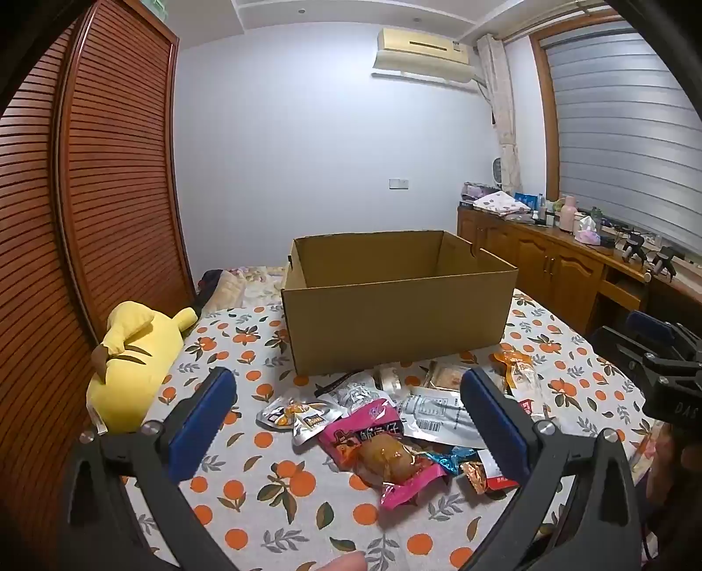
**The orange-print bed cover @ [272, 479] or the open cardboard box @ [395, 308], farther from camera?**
The open cardboard box

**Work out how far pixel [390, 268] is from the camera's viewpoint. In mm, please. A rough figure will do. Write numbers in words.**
Five hundred thirty-four millimetres

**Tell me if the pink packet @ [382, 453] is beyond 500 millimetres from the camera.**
Nope

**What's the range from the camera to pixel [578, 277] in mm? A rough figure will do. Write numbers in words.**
One thousand forty-nine millimetres

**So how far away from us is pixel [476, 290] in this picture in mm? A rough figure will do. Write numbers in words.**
Three hundred twelve millimetres

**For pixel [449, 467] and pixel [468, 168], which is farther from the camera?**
Pixel [468, 168]

